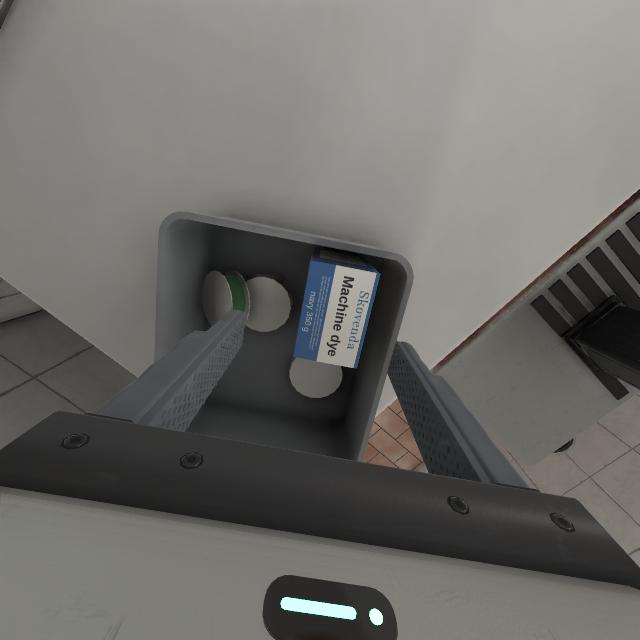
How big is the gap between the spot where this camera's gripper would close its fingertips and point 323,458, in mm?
134

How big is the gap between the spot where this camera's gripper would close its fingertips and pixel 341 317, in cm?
7.4

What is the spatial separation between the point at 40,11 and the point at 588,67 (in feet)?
1.872

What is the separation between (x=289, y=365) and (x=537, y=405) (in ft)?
1.960

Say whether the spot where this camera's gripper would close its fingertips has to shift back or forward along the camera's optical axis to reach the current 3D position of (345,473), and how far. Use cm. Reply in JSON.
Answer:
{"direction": "back", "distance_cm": 13.6}

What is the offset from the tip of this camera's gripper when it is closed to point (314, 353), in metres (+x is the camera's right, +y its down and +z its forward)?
(-0.004, 0.015, 0.079)

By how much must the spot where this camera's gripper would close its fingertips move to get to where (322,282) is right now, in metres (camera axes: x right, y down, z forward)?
(0.003, -0.047, 0.060)

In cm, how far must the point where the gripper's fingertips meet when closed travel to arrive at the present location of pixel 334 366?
20.5

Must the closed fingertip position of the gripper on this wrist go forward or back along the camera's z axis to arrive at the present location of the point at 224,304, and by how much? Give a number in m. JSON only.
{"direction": "forward", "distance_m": 0.146}

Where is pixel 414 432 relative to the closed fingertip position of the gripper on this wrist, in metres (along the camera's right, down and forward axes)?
(0.045, 0.038, -0.060)

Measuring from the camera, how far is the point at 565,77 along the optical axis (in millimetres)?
333

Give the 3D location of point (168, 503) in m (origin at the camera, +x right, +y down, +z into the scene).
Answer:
(-0.027, 0.033, 0.056)

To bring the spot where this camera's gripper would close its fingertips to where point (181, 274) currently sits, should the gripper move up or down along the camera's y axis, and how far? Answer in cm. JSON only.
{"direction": "up", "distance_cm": 6.1}

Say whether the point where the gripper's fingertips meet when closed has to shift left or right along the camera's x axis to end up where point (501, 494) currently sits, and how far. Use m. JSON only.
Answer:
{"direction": "right", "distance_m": 0.044}

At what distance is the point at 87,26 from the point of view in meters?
0.326

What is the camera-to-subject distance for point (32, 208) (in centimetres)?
38.2

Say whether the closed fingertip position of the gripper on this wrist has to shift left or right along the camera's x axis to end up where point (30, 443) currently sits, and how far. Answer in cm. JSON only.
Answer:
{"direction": "left", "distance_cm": 5.7}

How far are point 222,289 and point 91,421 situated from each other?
11.51 inches

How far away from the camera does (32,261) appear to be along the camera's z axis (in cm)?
40.1

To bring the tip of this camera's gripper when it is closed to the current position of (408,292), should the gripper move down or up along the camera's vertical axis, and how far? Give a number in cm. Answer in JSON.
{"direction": "up", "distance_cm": 4.0}
